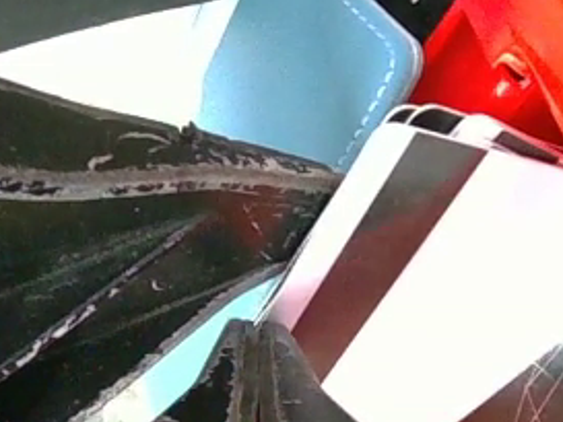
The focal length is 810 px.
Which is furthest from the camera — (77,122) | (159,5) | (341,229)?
(159,5)

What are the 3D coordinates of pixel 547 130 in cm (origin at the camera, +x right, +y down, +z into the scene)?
(4.2, -1.3, 12.9)

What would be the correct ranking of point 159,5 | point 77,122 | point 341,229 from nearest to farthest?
point 77,122, point 341,229, point 159,5

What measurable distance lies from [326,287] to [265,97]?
55 millimetres

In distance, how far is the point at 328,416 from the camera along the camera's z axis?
9.8cm

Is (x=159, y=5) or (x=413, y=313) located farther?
(x=159, y=5)

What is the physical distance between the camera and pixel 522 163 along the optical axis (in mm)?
123

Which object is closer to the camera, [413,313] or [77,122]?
[77,122]

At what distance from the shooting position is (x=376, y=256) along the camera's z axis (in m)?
0.130

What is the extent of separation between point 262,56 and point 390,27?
4.0 cm

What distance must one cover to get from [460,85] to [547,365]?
70mm

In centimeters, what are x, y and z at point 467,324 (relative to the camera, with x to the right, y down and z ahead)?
(3.3, 2.0, 14.5)

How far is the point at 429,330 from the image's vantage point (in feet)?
0.470

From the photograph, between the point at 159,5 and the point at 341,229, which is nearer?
the point at 341,229

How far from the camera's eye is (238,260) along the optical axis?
136 millimetres

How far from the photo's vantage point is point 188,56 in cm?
19.6

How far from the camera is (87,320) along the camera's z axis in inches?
5.14

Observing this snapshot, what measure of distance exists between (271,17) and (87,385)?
84 millimetres

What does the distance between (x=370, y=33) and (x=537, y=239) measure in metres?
0.046

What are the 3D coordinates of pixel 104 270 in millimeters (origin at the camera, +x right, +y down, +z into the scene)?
(-27, 9, 121)

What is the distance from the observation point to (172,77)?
0.201 metres

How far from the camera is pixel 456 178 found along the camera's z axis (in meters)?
0.123

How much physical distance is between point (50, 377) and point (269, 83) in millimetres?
75
